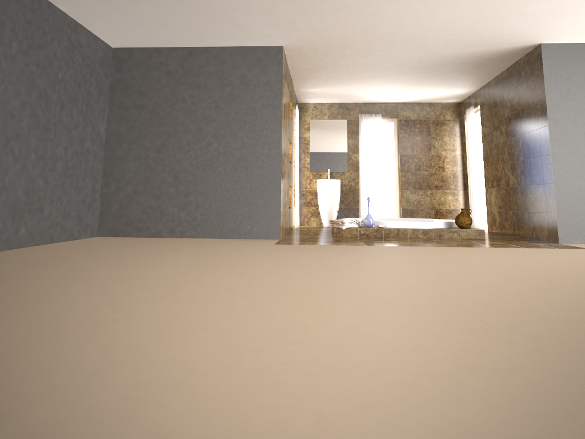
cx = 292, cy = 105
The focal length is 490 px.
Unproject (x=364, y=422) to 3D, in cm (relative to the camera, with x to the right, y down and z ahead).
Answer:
(15, 66, 103)

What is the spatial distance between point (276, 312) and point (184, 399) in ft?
3.12

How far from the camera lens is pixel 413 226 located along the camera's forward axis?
675 cm

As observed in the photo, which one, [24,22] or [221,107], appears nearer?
[24,22]

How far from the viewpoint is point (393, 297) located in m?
2.41

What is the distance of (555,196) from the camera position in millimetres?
5999

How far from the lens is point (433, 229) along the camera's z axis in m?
6.61

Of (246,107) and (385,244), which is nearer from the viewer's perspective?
(385,244)

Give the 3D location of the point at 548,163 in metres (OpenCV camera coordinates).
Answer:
(3.20, 0.72, 6.18)

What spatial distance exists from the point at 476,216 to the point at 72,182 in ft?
22.3

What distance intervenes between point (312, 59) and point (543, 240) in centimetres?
388

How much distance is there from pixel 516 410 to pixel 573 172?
575cm

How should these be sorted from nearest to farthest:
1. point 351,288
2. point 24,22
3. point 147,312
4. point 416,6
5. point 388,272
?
point 147,312 < point 351,288 < point 388,272 < point 24,22 < point 416,6

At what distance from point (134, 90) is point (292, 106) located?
9.55 feet

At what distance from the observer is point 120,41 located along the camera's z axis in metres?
6.47

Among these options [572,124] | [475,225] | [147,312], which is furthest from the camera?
[475,225]

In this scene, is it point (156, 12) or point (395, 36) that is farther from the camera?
point (395, 36)

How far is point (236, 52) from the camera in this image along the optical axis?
6.61 metres

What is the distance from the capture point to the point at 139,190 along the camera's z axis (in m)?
6.34

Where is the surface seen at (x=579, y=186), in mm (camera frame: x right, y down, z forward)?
(3492, 982, 6006)

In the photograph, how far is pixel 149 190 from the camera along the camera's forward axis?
6325mm

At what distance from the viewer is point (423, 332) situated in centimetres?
176

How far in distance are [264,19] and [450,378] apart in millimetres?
4716
